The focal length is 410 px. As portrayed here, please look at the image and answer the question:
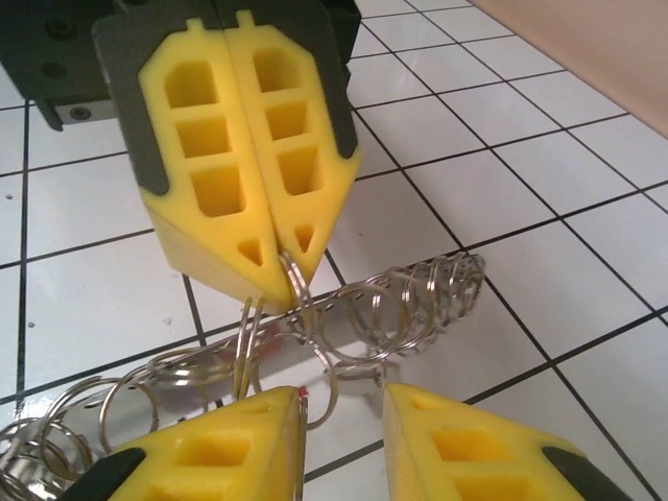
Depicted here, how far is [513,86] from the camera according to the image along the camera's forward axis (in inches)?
19.00

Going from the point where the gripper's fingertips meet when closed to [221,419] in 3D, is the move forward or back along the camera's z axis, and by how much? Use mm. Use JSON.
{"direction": "back", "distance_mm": 19}

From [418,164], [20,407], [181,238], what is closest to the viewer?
[181,238]

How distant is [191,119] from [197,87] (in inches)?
0.44

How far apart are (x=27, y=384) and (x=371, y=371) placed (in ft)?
0.65

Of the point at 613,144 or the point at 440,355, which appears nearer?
the point at 440,355

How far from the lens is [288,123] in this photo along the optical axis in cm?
9.9

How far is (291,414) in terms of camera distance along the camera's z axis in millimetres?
80

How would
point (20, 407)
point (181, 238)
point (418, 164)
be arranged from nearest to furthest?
point (181, 238)
point (20, 407)
point (418, 164)

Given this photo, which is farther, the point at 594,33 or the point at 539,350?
the point at 594,33

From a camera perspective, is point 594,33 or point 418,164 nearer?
point 418,164

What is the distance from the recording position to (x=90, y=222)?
0.31m

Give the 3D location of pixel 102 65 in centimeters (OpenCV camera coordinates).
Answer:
(-4.7, -3.9, 8.4)

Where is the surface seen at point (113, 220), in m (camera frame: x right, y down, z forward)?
(-0.167, -0.026, 0.310)

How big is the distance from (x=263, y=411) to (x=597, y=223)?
1.188 feet

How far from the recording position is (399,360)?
0.845ft

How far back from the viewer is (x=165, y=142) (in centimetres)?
8.6

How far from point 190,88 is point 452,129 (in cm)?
36.8

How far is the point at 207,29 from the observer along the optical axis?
91 mm

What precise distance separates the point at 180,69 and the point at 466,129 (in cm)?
38.1

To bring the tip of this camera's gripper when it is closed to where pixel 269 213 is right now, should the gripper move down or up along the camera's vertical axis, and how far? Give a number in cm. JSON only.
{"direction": "up", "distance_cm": 4.4}

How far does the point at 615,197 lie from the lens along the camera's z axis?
0.37 meters

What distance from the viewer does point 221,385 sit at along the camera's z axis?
240 millimetres

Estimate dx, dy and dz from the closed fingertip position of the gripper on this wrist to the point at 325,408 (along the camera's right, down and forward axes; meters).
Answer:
(-0.007, 0.054, 0.142)

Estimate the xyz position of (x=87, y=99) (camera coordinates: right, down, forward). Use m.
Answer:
(-0.073, -0.046, 0.121)

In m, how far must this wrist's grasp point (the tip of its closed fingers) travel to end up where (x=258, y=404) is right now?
0.02

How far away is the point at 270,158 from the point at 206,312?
0.649 feet
